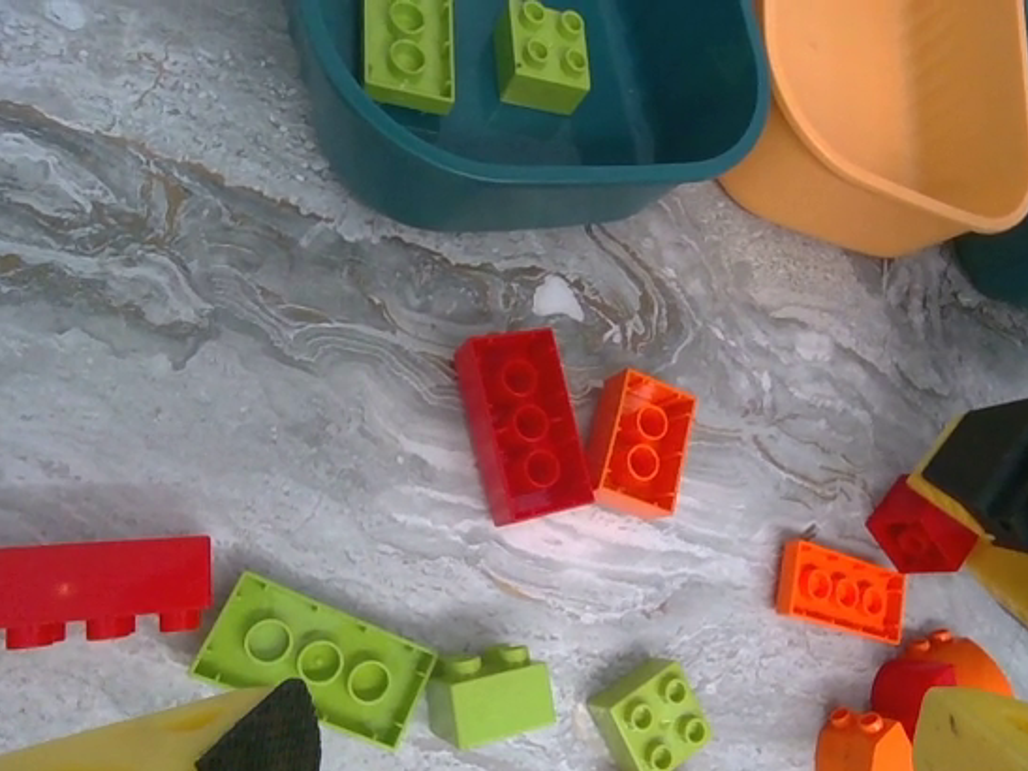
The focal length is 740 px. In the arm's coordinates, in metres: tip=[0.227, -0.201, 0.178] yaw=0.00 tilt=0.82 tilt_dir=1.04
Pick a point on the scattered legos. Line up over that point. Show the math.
Scattered legos: at (525, 424)
Going straight down, the gripper lands at: (367, 670)
Error right in the image ≈ 0.045 m
Error up in the image ≈ 0.082 m
Image right, in the arm's axes = (cos(yaw), sin(yaw)) = (cos(0.00), sin(0.00)) = (1.000, 0.000)
Image up, in the arm's axes = (-sin(yaw), cos(yaw)) = (0.000, 1.000)
Move = error right × image right + error up × image up = 0.045 × (1.000, 0.000) + 0.082 × (0.000, 1.000) = (0.045, 0.082) m
New position = tip + move = (0.227, -0.201) + (0.045, 0.082) = (0.272, -0.119) m
Length of the move = √(0.045² + 0.082²) = 0.094 m
Lined up to begin with (within 0.02 m)? 0.094 ≥ 0.02, so no
